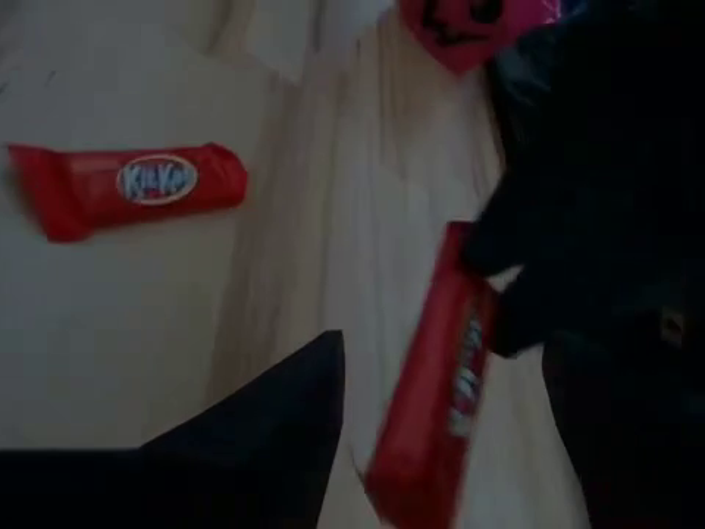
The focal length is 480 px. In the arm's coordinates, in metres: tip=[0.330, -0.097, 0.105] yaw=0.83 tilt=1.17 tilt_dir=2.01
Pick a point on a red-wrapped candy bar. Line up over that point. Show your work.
Red-wrapped candy bar: at (94, 190)
Where the gripper would land: (416, 367)
Error right in the picture: about -0.078 m
Error up in the picture: about 0.081 m
Picture right, in the arm's axes = (cos(yaw), sin(yaw)) = (cos(0.83), sin(0.83)) = (0.675, 0.738)
Picture up, in the arm's axes = (-sin(yaw), cos(yaw)) = (-0.738, 0.675)
Move = error right * picture right + error up * picture up = -0.078 * (0.675, 0.738) + 0.081 * (-0.738, 0.675) = (-0.112, -0.003) m
Goal = tip + move = (0.330, -0.097) + (-0.112, -0.003) = (0.218, -0.100) m
Length of the move = sqrt((-0.112)^2 + (-0.003)^2) = 0.112 m
Already lined up (within 0.02 m)? 0.112 >= 0.02, so no
